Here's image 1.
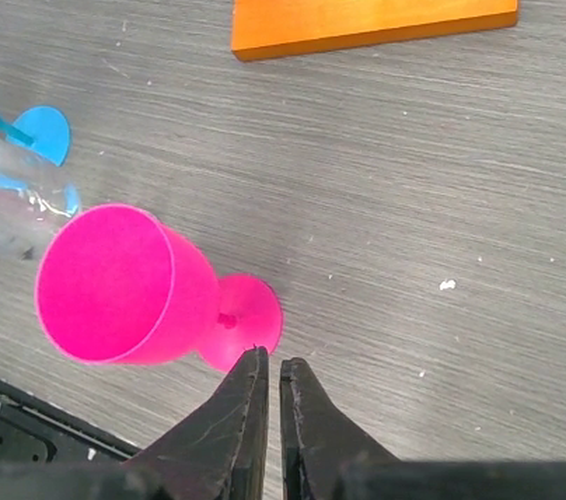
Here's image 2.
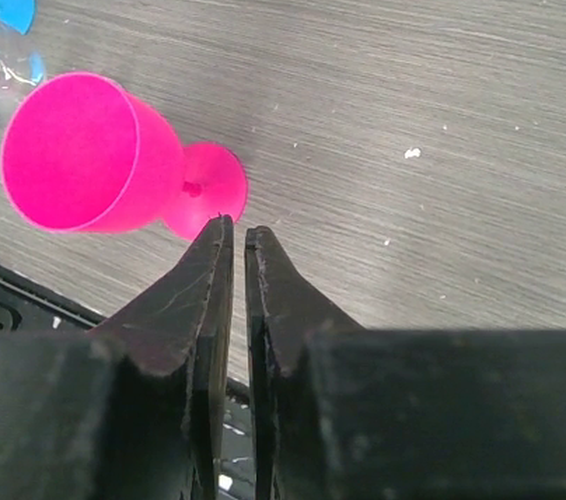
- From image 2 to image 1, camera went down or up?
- up
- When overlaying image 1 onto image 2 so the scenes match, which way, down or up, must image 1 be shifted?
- up
